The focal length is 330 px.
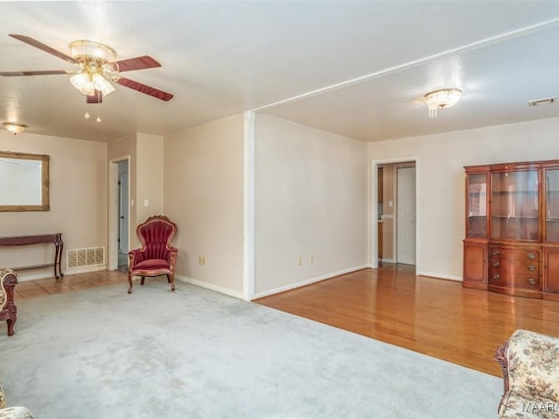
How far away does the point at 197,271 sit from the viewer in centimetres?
504

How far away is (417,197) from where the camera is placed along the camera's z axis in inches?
231

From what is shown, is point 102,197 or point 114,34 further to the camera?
point 102,197

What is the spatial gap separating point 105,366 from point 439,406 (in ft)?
7.71

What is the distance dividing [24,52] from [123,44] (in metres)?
0.86

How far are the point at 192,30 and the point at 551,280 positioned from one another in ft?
17.0

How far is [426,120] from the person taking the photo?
475 cm

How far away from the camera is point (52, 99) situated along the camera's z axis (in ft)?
11.9

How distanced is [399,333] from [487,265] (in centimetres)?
256

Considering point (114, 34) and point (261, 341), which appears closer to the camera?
point (114, 34)

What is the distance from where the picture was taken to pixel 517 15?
6.91 feet

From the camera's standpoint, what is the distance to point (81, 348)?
278 cm

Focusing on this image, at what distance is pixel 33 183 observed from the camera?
17.8ft

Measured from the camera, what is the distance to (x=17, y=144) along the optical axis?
207 inches

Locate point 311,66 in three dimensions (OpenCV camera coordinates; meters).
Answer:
(0.28, -1.23, 2.84)

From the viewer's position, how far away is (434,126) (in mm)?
5114

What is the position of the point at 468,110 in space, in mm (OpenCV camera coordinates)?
(2383, -1254, 4239)

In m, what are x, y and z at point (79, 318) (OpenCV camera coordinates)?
(-2.19, 1.19, 3.53)

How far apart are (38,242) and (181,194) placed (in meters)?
2.48

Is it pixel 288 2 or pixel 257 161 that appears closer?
pixel 288 2

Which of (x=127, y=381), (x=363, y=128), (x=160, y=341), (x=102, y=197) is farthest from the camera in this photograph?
(x=102, y=197)

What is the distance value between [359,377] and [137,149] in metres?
4.75

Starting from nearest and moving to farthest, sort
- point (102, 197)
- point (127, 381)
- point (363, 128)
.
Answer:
point (127, 381) → point (363, 128) → point (102, 197)
